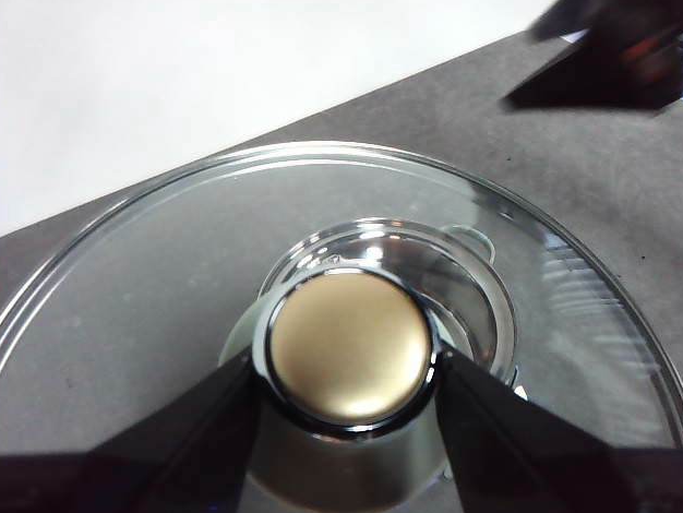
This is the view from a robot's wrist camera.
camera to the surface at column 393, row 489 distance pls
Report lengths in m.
The surface at column 393, row 489 sits about 0.108 m away.
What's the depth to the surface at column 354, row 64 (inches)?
It's roughly 34.4 in from the lens.
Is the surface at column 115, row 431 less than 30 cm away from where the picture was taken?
No.
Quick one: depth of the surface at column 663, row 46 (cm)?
Maybe 23.7 cm.
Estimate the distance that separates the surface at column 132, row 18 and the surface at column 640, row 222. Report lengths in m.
The distance is about 0.731 m.
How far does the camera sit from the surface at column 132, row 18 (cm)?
61.7 cm or so.
